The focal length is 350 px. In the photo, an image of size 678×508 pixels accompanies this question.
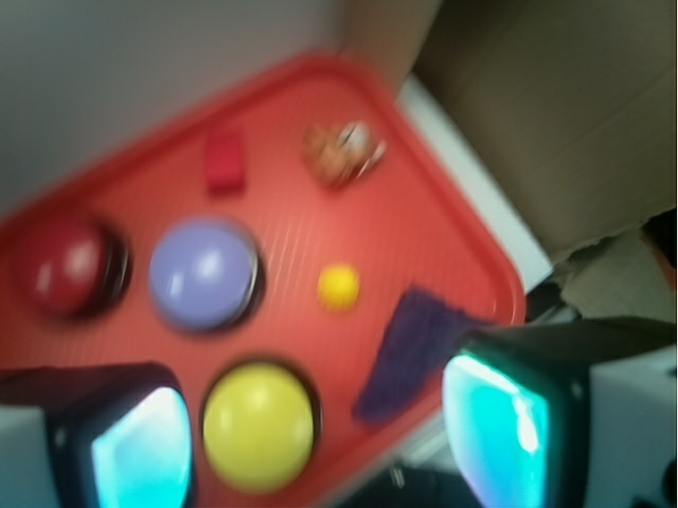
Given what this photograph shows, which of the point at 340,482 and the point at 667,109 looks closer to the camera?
the point at 667,109

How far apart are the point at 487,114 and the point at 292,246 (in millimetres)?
204

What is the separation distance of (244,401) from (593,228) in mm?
296

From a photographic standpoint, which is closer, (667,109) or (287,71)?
(667,109)

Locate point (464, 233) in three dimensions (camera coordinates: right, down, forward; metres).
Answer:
(0.125, -0.023, 0.305)

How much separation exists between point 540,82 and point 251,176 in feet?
0.791

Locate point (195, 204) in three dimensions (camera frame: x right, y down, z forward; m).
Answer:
(-0.111, -0.048, 0.305)

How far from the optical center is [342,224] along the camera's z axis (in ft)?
1.009

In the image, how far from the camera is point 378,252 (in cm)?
30.4

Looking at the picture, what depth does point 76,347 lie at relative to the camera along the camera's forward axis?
0.903 ft

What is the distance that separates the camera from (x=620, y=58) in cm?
19.0

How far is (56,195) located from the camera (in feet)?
0.969

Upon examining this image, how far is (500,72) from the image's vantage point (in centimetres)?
26.6

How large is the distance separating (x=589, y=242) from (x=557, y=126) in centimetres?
9.9

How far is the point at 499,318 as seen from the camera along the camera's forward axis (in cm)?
28.9

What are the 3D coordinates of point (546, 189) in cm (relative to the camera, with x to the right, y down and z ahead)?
(18.8, -5.8, 28.4)

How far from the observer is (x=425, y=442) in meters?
0.271

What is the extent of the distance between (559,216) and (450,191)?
0.093 metres

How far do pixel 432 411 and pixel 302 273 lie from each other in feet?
0.492

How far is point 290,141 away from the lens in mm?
320
